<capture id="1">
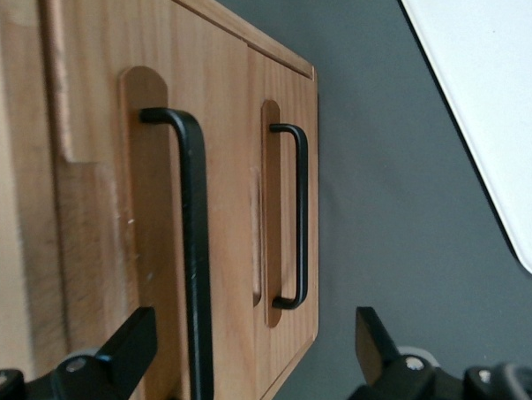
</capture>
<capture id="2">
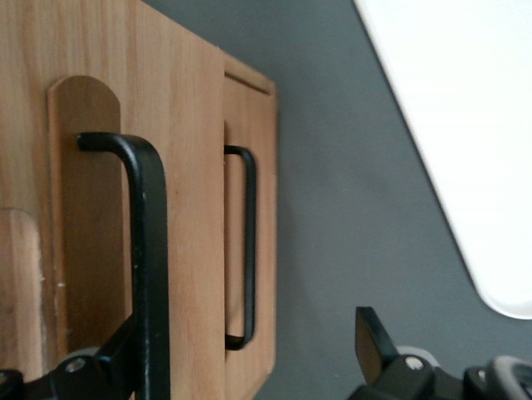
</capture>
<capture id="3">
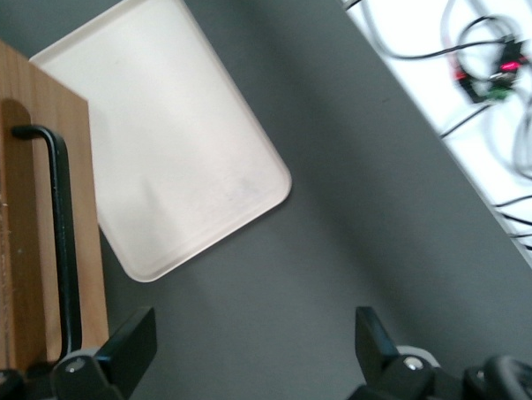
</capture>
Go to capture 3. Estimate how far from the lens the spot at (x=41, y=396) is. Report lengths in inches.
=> 3.8
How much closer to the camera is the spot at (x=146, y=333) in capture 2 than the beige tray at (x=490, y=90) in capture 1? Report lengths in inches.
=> 7.9
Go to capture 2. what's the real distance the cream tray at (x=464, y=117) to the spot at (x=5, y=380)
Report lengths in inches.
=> 14.1
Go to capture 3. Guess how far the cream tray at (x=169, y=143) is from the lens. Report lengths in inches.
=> 19.5
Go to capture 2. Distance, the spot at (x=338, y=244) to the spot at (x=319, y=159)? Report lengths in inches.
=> 3.8
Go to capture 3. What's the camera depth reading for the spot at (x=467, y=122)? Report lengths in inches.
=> 18.4
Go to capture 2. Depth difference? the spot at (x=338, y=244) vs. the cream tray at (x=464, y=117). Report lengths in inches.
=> 2.5
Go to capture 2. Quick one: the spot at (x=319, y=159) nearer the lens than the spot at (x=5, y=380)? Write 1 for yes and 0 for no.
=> 0
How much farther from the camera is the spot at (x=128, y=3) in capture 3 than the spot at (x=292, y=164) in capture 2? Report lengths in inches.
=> 4.8
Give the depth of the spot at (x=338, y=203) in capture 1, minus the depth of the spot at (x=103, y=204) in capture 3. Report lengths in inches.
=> -3.4
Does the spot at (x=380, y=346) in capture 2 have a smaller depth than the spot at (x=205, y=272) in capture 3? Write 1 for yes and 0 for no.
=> 1
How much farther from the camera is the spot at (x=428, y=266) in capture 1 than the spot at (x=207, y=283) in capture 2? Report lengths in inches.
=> 5.3
